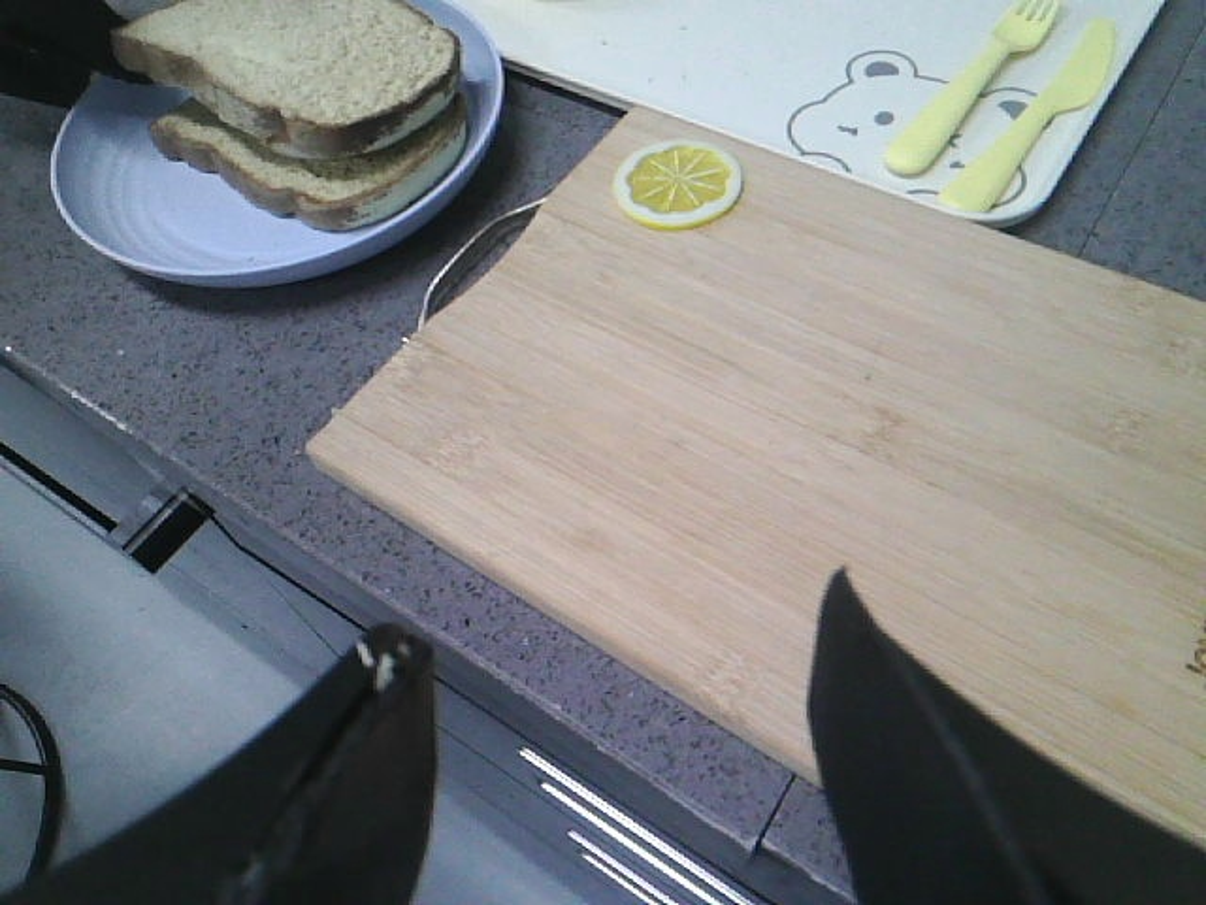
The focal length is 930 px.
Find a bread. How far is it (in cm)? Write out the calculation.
Pixel: (315, 76)
Edges: (153, 79), (458, 79)
Span in the image = 458 - 153 = 305 px
Actual span: about 14.7 cm
Distance from the camera = focal length * actual span / span in the image = 930 * 14.7 / 305 = 44.8 cm
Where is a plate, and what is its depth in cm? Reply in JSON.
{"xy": [170, 221], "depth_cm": 46.3}
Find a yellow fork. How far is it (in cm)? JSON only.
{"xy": [1027, 36], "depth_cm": 47.7}
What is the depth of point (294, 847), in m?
0.072
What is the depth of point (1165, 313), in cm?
36.0
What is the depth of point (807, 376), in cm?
36.1
